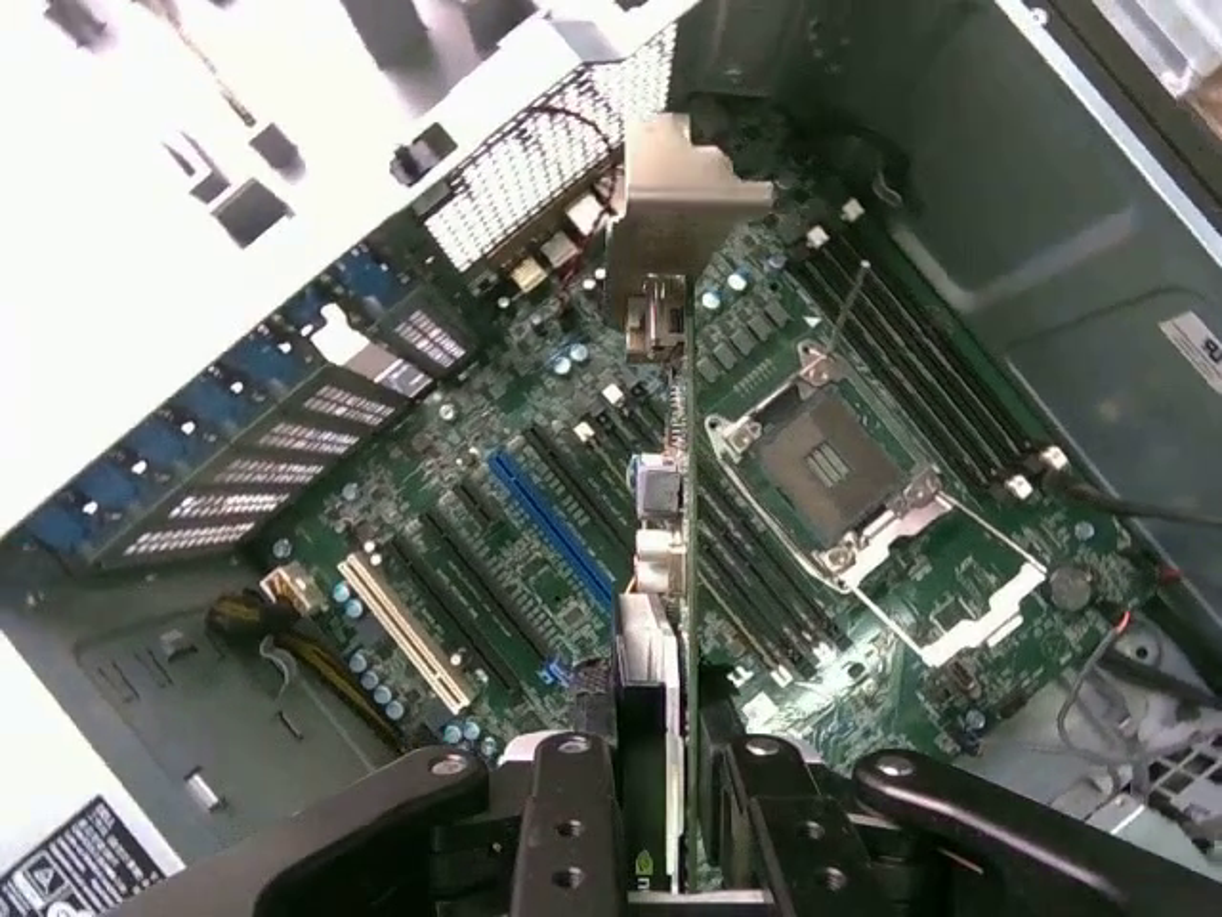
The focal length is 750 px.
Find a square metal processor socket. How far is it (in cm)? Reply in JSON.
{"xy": [825, 463], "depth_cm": 34.6}
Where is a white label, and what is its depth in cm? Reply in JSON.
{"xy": [1186, 329], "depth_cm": 23.9}
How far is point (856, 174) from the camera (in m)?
0.34
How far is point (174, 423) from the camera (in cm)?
23.7
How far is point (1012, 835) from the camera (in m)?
0.09
